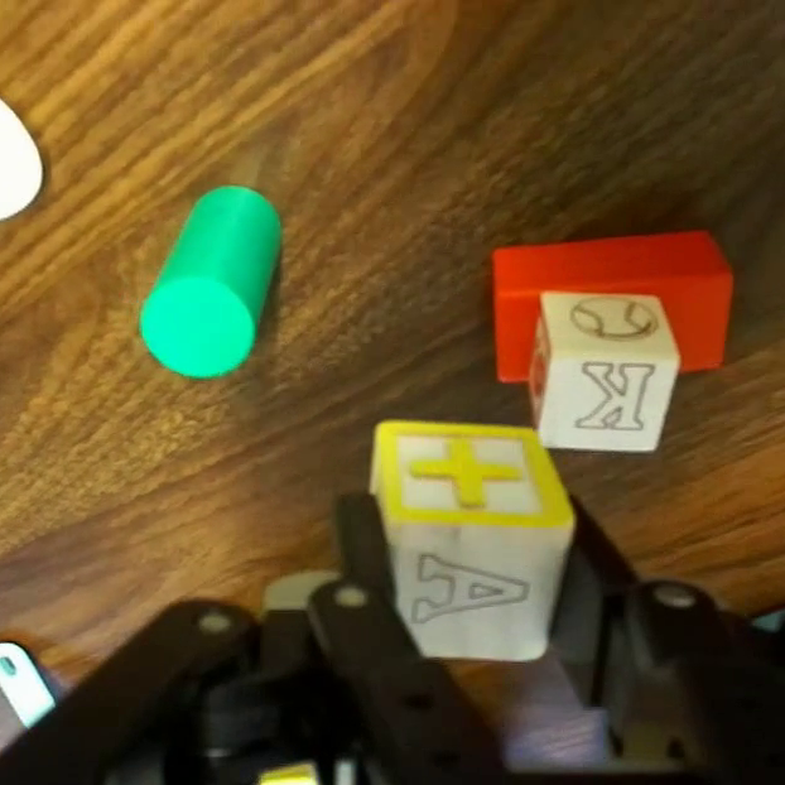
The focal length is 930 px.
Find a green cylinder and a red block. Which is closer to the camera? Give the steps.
Green cylinder: pixel (216, 278), depth ≈ 22.4 cm
Red block: pixel (608, 268), depth ≈ 24.8 cm
Depths: 22.4 < 24.8
Answer: green cylinder
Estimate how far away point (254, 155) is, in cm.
26.3
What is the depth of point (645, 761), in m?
0.113
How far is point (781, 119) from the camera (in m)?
0.239
